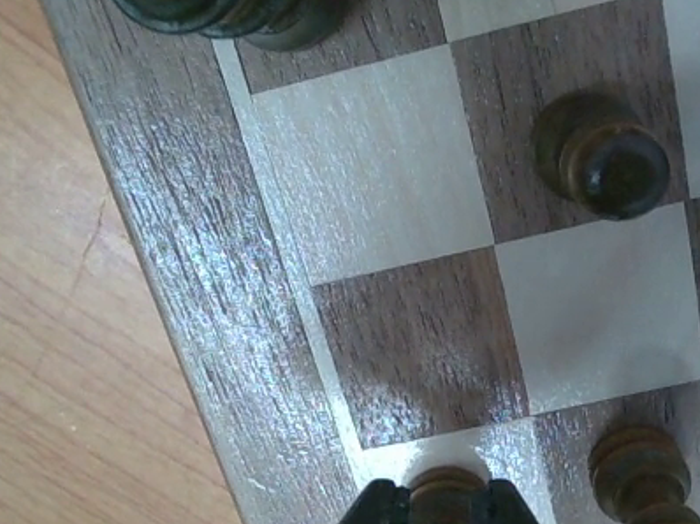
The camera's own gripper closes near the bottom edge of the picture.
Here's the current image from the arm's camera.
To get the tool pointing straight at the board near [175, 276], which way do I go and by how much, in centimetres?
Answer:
4 centimetres left and 2 centimetres up should do it.
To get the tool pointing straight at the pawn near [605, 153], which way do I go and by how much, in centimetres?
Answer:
2 centimetres right and 5 centimetres up should do it.
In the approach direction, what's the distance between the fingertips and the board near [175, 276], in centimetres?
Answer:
Looks like 3 centimetres.
